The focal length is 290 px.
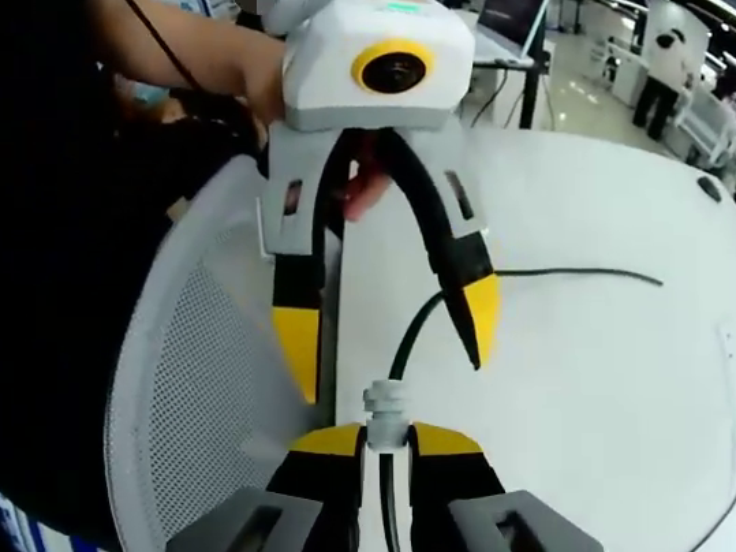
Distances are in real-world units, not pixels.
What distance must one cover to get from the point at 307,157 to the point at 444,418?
0.763 feet

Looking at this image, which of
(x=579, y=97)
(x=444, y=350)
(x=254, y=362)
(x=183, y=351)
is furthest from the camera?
(x=579, y=97)

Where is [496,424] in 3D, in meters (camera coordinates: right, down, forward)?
(0.116, 0.134, 0.219)

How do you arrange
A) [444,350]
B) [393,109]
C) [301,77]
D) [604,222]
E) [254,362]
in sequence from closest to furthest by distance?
1. [301,77]
2. [393,109]
3. [254,362]
4. [444,350]
5. [604,222]

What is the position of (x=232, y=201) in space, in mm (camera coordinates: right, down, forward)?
(-124, -69, 240)

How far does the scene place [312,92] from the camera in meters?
0.090

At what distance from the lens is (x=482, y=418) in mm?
224

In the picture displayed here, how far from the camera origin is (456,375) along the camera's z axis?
0.251 meters

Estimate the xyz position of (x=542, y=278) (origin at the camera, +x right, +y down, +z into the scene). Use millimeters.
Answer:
(201, 1, 290)

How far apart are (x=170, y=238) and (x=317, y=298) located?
161 mm

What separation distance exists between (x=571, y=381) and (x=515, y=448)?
0.293 feet

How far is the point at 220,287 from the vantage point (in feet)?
0.747

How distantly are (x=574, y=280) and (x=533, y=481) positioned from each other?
0.228 m

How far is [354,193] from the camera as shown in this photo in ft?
0.537

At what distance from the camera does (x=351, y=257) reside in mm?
343

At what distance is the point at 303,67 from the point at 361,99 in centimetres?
2.7

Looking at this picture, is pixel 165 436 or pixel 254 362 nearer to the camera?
pixel 165 436

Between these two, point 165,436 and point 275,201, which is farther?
point 165,436

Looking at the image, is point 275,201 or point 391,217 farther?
point 391,217

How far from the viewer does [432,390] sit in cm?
24.7

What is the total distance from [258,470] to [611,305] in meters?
0.416

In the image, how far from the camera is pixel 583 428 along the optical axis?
0.194 meters

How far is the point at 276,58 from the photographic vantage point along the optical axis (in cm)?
13.1
